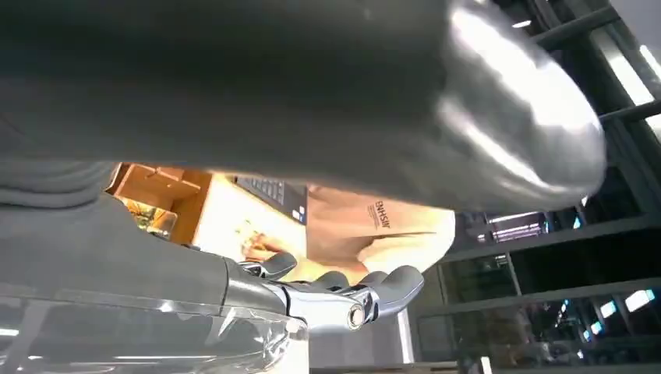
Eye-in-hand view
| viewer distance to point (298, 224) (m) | 0.890 |
